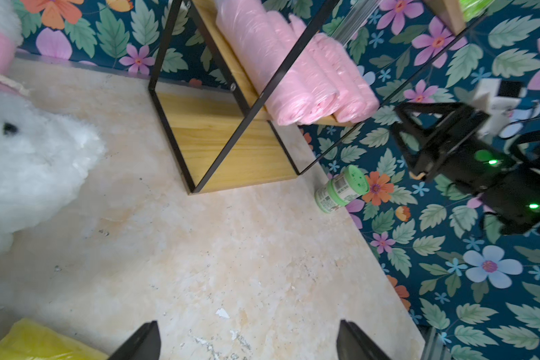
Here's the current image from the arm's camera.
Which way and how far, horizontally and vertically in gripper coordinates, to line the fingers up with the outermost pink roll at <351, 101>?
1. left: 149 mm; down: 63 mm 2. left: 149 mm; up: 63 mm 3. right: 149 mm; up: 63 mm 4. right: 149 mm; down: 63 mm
3. right: 149 mm; up: 63 mm
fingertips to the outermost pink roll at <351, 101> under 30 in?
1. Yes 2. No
1. Yes
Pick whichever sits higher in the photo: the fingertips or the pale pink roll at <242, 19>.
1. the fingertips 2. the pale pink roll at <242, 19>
2. the pale pink roll at <242, 19>
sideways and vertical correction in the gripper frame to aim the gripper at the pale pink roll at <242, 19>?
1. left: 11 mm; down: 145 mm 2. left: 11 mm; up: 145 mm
2. left: 11 mm; up: 145 mm
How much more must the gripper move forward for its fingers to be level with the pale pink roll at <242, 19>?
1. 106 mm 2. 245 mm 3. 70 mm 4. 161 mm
2. 245 mm
